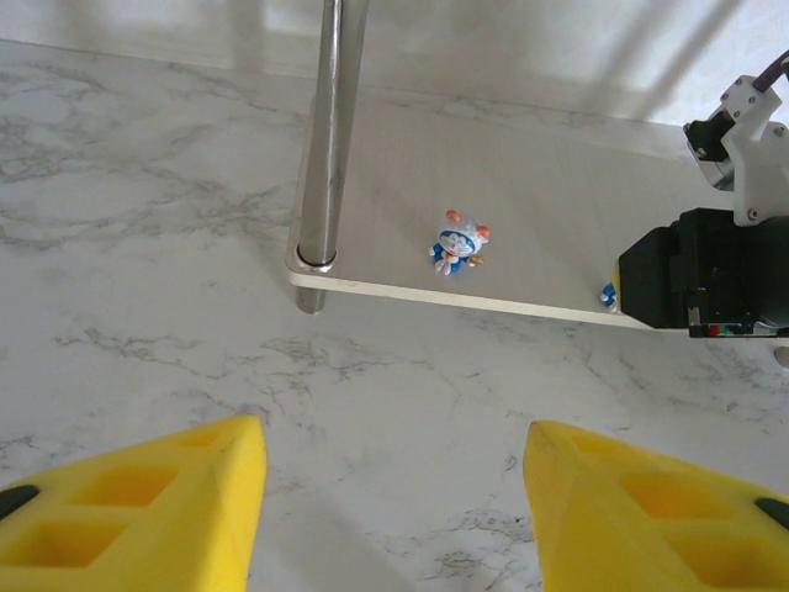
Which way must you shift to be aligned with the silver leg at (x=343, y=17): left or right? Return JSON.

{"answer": "left"}

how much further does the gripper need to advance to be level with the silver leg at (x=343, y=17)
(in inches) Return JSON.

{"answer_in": 6.0}

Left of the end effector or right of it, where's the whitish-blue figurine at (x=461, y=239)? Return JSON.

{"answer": "right"}

